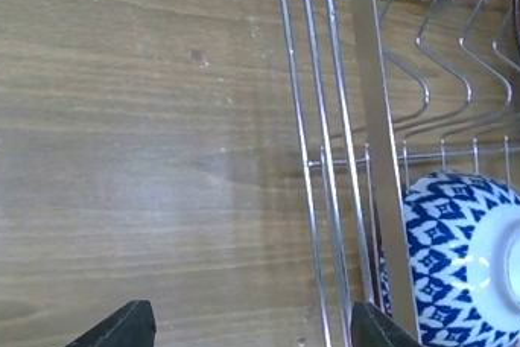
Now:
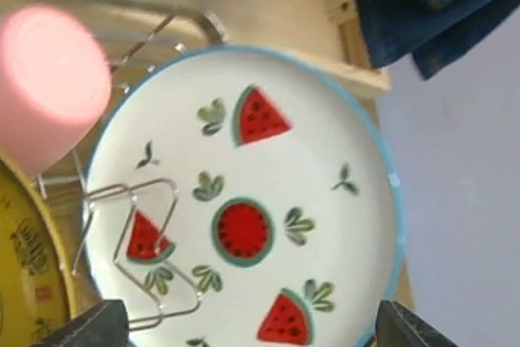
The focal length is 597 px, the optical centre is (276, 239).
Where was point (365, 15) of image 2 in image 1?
out of view
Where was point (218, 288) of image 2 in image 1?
out of view
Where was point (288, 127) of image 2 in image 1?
out of view
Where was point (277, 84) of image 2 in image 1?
out of view
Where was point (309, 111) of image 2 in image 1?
out of view
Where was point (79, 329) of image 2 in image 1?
on the gripper
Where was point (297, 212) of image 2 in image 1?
out of view
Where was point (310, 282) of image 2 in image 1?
out of view
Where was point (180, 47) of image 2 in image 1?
out of view
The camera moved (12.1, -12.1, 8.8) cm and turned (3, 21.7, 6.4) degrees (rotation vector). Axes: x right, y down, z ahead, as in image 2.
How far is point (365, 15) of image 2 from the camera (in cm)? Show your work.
Match in image 1: out of view, so can't triangulate
Depth ≈ 47.4 cm
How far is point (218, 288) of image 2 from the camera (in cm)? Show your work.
Match in image 1: out of view, so can't triangulate
Depth ≈ 36.9 cm
